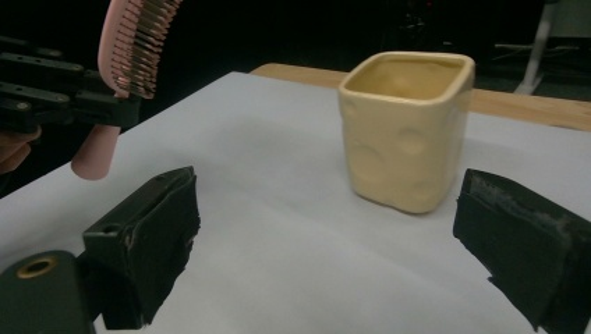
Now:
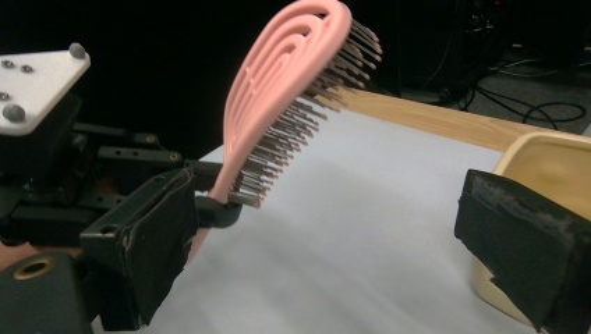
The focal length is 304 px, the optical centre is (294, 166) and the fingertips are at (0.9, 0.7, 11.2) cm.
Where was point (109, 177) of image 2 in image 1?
[10, 78]
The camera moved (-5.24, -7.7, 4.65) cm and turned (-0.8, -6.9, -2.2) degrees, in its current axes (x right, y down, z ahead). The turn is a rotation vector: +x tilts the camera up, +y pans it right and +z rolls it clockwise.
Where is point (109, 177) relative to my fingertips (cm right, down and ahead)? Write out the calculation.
In image 1: (10, 78)
Lens distortion: small
Without the rotation = (10, 78) rotated by (0.8, 6.9, 2.2) degrees = (74, 73)
Disparity in y = 73 - 177 = -104 px
Pixels from centre = 73 - 166 = -93 px
Depth = (focal length · move down - pixels from centre · move ahead) / disparity = (304 · (-7.7) - (-93) · 4.65) / (-104) = (-2340.8 - (-432.45)) / (-104) = -1908.35 / (-104) = 18.3 cm
Right of the camera = (x - centre x) · depth / focal length = (109 - 294) · 18.3 / 304 = -11.1 cm
Down from the camera = (y - centre y) · depth / focal length = (177 - 166) · 18.3 / 304 = 0.7 cm
Offset = (right, down, depth) - fingertips = (-11.1, 0.7, 18.3) - (0.9, 0.7, 11.2) = (-12.0, 0.0, 7.1) cm
Is that point where the fingertips would close? no
